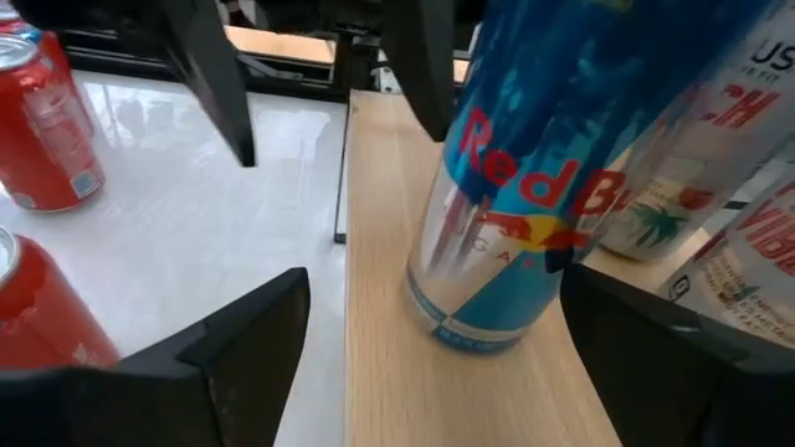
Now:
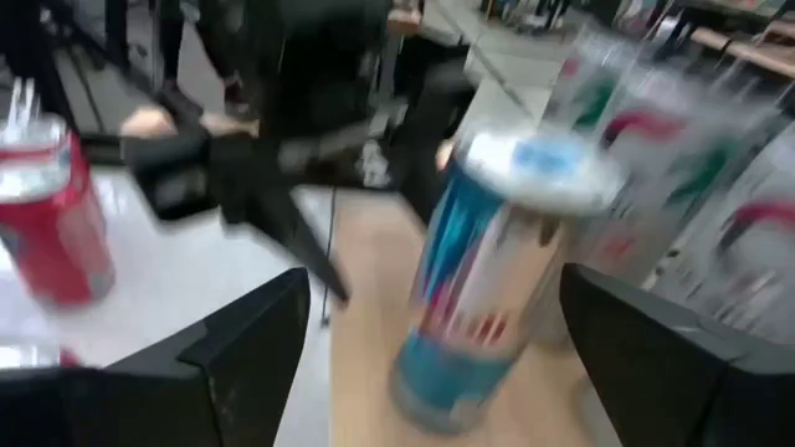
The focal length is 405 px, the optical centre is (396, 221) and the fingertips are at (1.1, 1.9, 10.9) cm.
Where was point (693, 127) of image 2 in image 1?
out of view
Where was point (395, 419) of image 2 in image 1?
[410, 333]
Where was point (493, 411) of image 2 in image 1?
[532, 335]
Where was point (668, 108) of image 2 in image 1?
out of view
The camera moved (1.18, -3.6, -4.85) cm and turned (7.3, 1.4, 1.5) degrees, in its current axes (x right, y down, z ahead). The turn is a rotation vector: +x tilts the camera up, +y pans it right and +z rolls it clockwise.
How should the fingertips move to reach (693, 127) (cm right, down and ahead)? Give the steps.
In image 1: out of view, so can't triangulate
Depth: about 15.0 cm
Right of the camera: about 11.2 cm
Down from the camera: about -3.5 cm
From the fingertips = (right, down, depth) - fingertips = (11.2, -3.5, 15.0) - (1.1, 1.9, 10.9) = (10.1, -5.4, 4.1) cm
Is that point where the fingertips would close? no
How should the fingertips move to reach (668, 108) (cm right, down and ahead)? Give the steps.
In image 1: out of view, so can't triangulate
Depth: about 15.3 cm
Right of the camera = (x - centre x) * depth / focal length = (668 - 396) * 15.3 / 405 = 10.3 cm
Down from the camera = (y - centre y) * depth / focal length = (108 - 221) * 15.3 / 405 = -4.3 cm
From the fingertips = (right, down, depth) - fingertips = (10.3, -4.3, 15.3) - (1.1, 1.9, 10.9) = (9.2, -6.2, 4.4) cm
Is that point where the fingertips would close? no
